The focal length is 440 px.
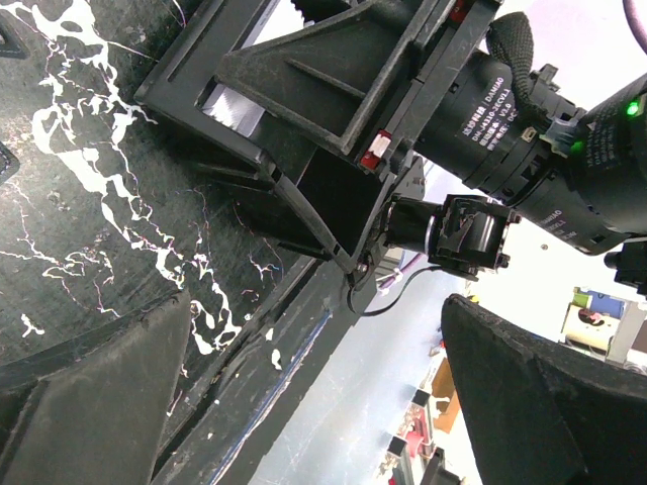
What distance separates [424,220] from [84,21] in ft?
1.252

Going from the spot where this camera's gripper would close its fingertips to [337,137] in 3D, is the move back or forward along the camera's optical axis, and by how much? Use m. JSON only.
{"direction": "forward", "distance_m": 0.044}

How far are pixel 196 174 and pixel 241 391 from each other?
203 millimetres

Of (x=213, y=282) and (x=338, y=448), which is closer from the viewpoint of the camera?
(x=213, y=282)

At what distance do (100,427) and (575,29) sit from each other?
2.193 feet

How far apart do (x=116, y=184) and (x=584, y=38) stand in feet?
1.947

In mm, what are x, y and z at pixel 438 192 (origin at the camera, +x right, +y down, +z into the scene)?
(181, -79, 690)

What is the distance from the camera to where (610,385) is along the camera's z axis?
6.8cm

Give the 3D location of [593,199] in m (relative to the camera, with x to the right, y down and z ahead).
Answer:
(0.113, -0.018, 0.182)

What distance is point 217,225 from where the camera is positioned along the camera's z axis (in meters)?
0.311

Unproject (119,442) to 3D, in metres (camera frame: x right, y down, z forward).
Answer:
(-0.046, 0.045, 0.097)

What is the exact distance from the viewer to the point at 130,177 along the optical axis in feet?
0.806

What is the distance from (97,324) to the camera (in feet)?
0.816

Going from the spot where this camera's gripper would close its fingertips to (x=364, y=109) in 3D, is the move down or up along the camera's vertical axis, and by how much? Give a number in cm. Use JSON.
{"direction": "up", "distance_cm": 7.6}

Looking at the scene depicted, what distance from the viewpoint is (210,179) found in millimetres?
292

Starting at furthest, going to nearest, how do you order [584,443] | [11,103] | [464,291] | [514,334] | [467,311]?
[464,291]
[11,103]
[467,311]
[514,334]
[584,443]

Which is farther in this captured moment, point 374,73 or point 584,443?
point 374,73

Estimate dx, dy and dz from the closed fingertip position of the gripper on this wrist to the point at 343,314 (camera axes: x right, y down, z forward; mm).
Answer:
(27, 66, 365)

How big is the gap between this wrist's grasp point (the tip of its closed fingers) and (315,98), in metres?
0.101

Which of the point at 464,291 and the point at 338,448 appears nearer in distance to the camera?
the point at 338,448

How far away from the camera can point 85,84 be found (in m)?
0.213

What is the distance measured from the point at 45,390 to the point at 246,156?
0.564ft

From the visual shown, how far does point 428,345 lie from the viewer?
33.80 inches

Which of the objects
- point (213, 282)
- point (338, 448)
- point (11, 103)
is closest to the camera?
point (11, 103)

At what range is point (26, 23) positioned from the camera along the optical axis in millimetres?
187

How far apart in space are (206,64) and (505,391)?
21.2 centimetres

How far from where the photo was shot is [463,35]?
188 mm
